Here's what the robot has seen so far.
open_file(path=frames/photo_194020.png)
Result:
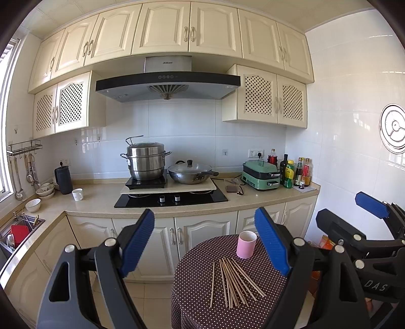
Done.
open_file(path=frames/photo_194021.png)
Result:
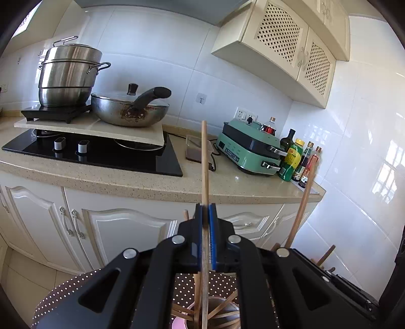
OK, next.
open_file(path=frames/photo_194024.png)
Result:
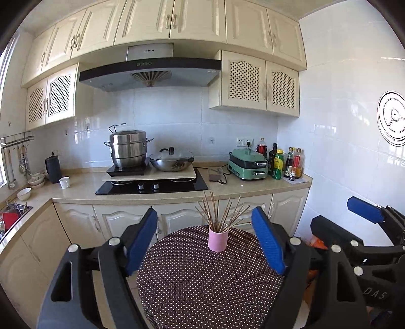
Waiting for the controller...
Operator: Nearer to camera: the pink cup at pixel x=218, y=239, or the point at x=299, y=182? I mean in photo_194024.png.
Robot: the pink cup at pixel x=218, y=239
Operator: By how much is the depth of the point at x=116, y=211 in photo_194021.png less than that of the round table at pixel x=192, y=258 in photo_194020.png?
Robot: 244 mm
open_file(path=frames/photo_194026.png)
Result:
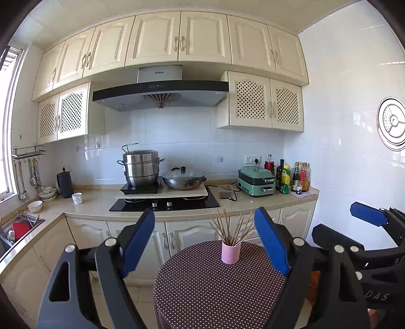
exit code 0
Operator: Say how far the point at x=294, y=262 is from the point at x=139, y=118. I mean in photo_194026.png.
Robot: approx. 1463 mm
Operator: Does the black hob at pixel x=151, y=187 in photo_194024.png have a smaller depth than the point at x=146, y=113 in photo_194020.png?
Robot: yes
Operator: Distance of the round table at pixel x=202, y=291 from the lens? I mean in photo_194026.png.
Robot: approx. 449 mm
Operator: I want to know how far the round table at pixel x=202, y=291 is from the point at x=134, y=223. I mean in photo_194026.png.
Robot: approx. 606 mm
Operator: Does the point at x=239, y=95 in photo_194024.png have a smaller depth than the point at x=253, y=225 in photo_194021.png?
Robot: no
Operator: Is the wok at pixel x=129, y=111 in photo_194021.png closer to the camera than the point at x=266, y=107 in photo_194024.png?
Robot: yes
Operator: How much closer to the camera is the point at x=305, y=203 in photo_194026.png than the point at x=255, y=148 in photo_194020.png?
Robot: 455 mm
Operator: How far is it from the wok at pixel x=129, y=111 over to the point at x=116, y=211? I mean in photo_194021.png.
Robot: approx. 289 mm
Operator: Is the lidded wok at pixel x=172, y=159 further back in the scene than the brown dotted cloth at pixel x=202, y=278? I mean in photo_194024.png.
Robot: yes
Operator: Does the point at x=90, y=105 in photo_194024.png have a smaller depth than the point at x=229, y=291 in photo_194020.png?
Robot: no
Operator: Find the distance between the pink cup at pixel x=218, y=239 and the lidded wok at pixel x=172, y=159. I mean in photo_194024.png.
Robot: approx. 592 mm
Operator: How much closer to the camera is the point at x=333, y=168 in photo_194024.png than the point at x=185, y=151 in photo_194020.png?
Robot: 551 mm
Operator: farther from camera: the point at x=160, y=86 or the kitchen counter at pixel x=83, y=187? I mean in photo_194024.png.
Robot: the point at x=160, y=86
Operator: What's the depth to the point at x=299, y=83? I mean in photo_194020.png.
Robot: approx. 1073 mm
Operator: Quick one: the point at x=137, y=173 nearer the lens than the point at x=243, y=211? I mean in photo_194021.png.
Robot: yes
